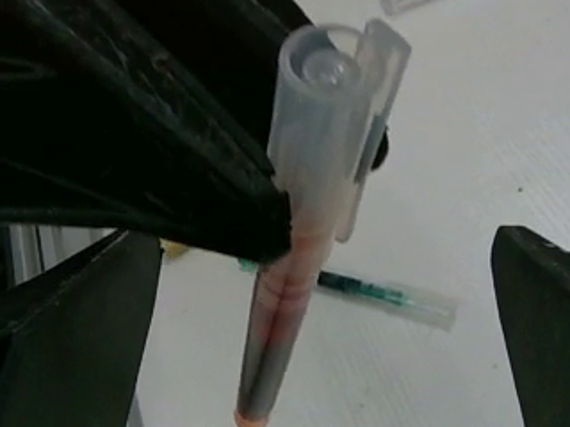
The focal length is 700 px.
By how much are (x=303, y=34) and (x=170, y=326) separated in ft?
1.236

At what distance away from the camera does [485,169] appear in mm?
431

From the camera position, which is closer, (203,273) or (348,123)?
(348,123)

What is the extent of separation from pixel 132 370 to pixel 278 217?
66mm

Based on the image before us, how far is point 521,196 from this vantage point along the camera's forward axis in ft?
1.355

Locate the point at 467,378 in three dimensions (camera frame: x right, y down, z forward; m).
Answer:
(0.095, 0.085, 0.370)

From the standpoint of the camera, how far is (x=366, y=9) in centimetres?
54.2

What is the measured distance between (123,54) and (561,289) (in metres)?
0.070

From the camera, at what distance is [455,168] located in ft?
1.439

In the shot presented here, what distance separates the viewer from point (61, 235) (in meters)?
0.512

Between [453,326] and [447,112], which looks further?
[447,112]

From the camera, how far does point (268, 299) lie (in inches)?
4.65

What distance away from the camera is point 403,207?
43.7cm

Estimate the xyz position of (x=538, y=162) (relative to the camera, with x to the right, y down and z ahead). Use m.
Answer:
(0.155, -0.031, 0.420)

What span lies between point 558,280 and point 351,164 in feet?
0.128

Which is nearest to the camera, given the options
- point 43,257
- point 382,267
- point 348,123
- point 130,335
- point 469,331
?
point 348,123

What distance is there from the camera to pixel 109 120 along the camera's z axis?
90mm

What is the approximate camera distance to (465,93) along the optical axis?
1.526ft

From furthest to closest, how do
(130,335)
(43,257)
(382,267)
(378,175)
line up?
1. (43,257)
2. (378,175)
3. (382,267)
4. (130,335)

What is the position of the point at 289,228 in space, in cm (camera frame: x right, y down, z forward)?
(0.1, 0.2, 8.7)

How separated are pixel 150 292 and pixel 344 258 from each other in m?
0.290

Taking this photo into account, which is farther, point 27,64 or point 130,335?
point 130,335

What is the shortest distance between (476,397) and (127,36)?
12.72 inches
